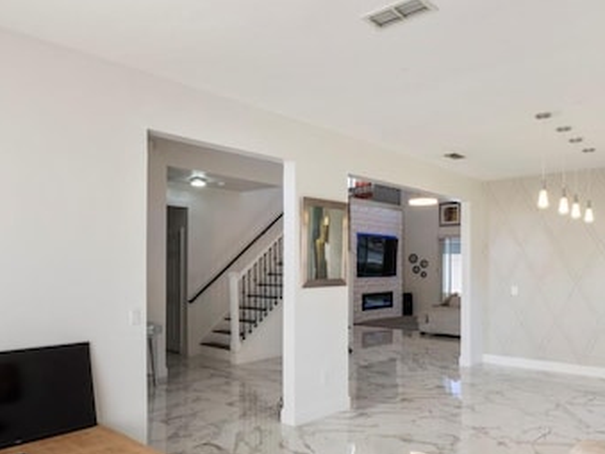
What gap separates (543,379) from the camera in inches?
250

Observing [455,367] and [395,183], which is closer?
[395,183]

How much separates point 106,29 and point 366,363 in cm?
582

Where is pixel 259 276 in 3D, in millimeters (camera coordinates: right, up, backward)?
(-681, -785, -7890)

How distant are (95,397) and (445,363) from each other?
5.59m

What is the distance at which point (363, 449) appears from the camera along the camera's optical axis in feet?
12.8

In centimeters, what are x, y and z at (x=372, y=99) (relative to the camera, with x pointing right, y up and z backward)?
(53, 97, -393)

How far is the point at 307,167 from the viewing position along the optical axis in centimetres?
462

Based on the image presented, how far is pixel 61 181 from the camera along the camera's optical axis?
294 centimetres

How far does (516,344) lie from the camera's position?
7189 mm

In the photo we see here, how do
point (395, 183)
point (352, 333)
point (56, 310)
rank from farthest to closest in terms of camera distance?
point (352, 333)
point (395, 183)
point (56, 310)

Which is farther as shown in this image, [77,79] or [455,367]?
[455,367]

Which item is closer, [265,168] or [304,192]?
[304,192]

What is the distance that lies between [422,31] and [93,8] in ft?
5.64

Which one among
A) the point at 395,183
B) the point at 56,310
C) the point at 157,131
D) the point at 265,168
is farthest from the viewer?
the point at 265,168

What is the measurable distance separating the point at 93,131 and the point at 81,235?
2.10 ft

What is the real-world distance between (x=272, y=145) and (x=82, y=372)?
2.28m

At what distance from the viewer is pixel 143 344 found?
10.7 ft

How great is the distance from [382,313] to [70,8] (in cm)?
1137

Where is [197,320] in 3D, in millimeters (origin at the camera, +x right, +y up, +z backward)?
(-1679, -1500, -7916)

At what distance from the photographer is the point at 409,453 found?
151 inches

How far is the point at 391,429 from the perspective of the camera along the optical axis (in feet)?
14.4

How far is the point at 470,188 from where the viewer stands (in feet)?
24.0
